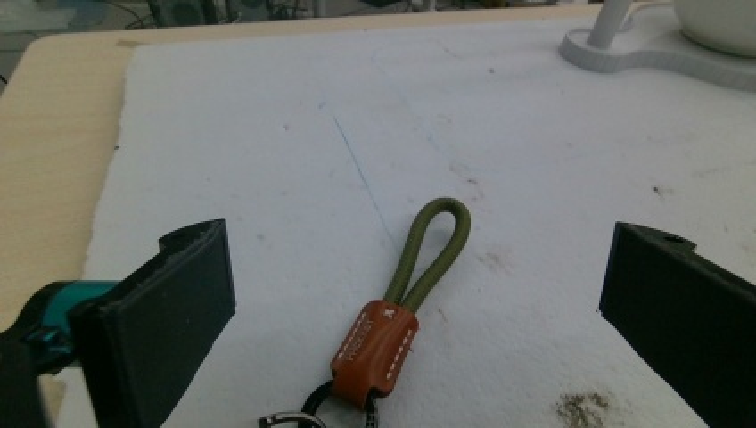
- lens-to-small tan leather charm at (368,361) distance: 0.138 meters
- the small tan leather charm at (368,361) measured length: 0.038 meters
- the small tan leather charm at (368,361) width estimate: 0.023 meters
- depth at the white bowl at (717,22): 0.331 meters
- 3D distance between the small tan leather charm at (368,361) and the white bowl at (717,22): 0.414 meters
